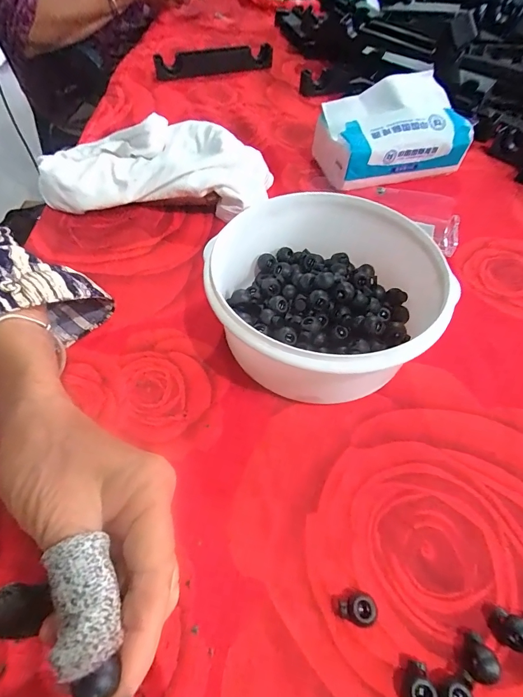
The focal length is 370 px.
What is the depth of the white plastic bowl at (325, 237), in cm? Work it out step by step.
Endpoints: (205, 294), (460, 294)
Real span ≈ 19.0 cm
Span in pixels = 460 - 205 = 255 px
Depth = focal length × real span / span in pixels = 370 × 19.0 / 255 = 27.6 cm
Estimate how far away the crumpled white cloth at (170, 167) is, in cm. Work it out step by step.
Endpoints: (39, 164), (273, 176)
Real span ≈ 25.1 cm
Span in pixels = √((273 - 39)² + (176 - 164)²) = 234 px
Depth = focal length × real span / span in pixels = 370 × 25.1 / 234 = 39.7 cm
